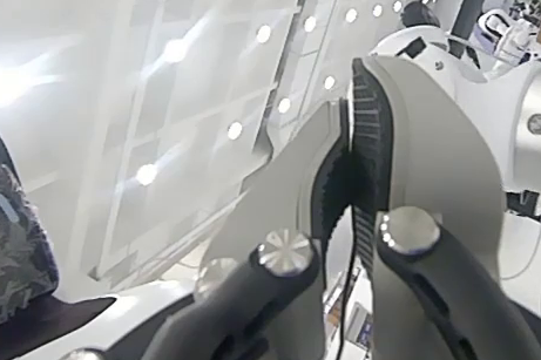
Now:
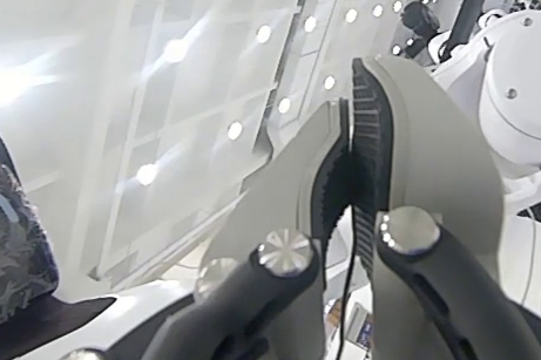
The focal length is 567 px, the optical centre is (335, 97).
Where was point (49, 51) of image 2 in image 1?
[49, 51]
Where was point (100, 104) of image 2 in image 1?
[100, 104]
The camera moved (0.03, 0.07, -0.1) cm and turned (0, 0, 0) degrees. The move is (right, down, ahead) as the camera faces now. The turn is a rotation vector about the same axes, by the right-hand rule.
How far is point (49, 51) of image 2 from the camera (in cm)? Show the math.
Same point in image 1: (49, 51)
Lens distortion: too large to triangulate
Depth by eye: about 409.8 cm
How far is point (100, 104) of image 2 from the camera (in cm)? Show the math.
Same point in image 1: (100, 104)
Lens distortion: too large to triangulate
Depth by eye: about 464.5 cm
